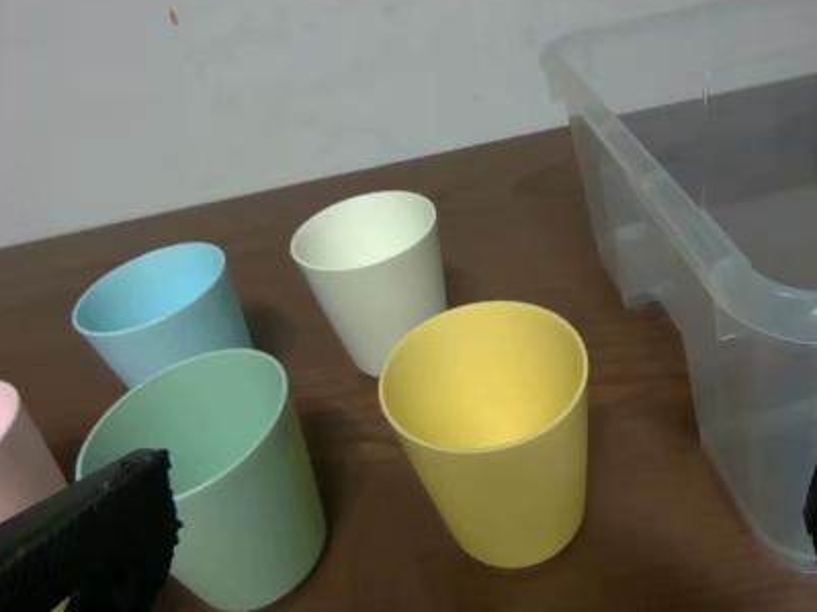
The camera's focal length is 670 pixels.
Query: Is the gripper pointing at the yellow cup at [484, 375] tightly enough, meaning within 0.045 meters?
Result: No
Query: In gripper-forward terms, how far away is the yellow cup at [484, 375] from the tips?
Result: 6.2 inches
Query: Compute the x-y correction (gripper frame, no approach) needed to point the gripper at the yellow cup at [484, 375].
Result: Right: 0.1 inches, down: 4.0 inches
